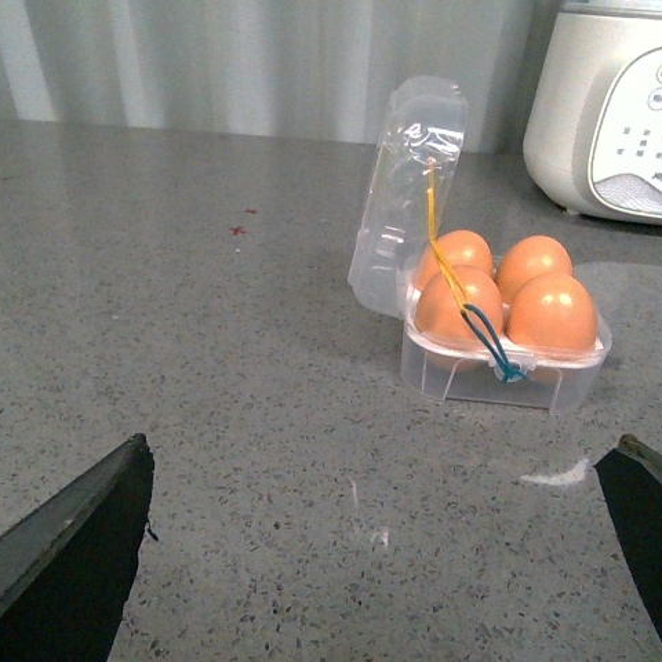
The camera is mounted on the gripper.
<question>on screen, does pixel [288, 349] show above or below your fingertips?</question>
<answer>Above</answer>
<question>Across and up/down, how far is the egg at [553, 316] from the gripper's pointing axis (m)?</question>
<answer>0.093 m to the right; 0.046 m down</answer>
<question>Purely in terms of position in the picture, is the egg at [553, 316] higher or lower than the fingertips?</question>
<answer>Higher</answer>
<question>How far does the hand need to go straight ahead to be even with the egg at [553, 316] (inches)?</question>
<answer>Approximately 5.6 in</answer>
